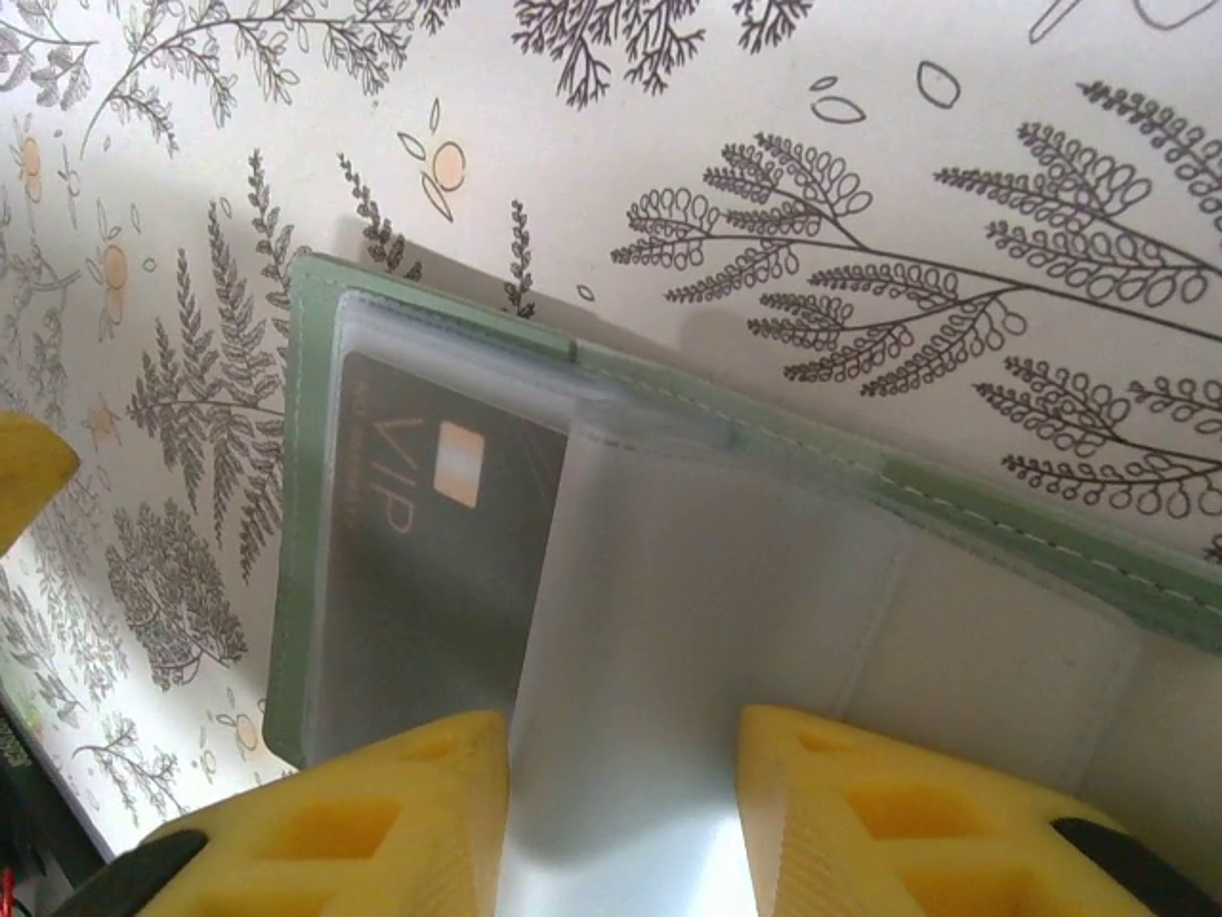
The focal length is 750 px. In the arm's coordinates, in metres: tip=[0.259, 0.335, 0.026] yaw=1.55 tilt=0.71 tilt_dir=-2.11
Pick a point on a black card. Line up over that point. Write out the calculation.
Black card: pixel (447, 478)
Spot straight below the gripper: (625, 742)
Gap right in the image ≈ -0.032 m
Gap up in the image ≈ 0.031 m
Image right, in the arm's axes = (cos(yaw), sin(yaw)) = (cos(1.55), sin(1.55)) = (0.021, 1.000)
Image up, in the arm's axes = (-sin(yaw), cos(yaw)) = (-1.000, 0.021)
Move = gap right × image right + gap up × image up = -0.032 × (0.021, 1.000) + 0.031 × (-1.000, 0.021) = (-0.032, -0.031) m
Target = tip + move = (0.259, 0.335) + (-0.032, -0.031) = (0.227, 0.304) m
Distance to move = √((-0.032)² + (-0.031)²) = 0.045 m
Already lined up (within 0.02 m)? 0.045 ≥ 0.02, so no
